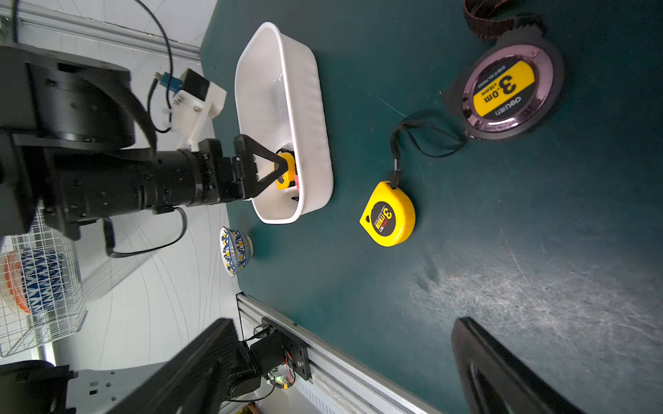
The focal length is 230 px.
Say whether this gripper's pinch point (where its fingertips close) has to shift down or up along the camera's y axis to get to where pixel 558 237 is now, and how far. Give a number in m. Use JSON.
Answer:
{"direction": "up", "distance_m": 0.026}

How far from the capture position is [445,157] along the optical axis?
218 millimetres

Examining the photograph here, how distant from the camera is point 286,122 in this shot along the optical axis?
0.419 m

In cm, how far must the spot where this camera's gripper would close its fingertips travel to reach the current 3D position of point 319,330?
35.2

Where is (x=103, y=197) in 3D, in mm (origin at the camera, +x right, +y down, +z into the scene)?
(-199, -3, 196)

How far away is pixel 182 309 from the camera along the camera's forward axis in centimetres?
65.8

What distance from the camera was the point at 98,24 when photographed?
0.563 m

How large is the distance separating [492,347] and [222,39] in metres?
0.762

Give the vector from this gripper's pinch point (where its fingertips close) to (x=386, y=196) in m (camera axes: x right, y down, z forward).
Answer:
(0.049, -0.056, 0.147)

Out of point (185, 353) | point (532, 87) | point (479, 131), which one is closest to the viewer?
point (185, 353)

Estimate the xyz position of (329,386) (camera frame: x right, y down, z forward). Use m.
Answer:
(-0.017, 0.293, 0.393)

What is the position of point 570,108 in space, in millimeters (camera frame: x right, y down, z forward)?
(155, -58, 155)

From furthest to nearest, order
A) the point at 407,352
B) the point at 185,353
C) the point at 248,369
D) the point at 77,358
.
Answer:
1. the point at 77,358
2. the point at 248,369
3. the point at 407,352
4. the point at 185,353

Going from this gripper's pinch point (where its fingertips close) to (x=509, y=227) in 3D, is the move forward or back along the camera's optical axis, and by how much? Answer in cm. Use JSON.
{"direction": "forward", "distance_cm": 9.2}

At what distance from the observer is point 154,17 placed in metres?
0.565

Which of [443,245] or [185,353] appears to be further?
[443,245]

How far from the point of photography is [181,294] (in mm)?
659

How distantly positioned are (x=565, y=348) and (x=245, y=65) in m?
0.491

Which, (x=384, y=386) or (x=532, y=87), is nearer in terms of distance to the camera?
(x=532, y=87)

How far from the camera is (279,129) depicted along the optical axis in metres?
0.425

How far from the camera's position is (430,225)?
237mm

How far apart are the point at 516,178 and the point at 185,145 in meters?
0.312

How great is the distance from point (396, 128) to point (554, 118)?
0.408ft

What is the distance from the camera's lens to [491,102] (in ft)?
0.516

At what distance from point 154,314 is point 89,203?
1.921ft

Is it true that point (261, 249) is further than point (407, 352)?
Yes

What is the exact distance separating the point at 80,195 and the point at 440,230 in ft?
1.027
